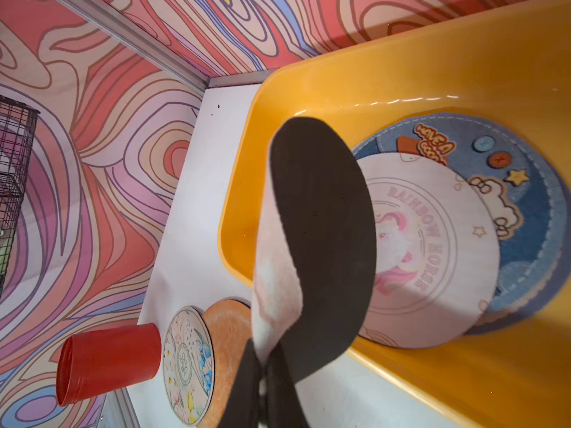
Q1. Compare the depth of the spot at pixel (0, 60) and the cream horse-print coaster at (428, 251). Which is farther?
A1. The spot at pixel (0, 60) is the farther one.

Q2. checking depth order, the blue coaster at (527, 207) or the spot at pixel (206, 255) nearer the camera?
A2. Closer: the blue coaster at (527, 207)

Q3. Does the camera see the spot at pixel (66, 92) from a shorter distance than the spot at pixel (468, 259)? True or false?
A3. False

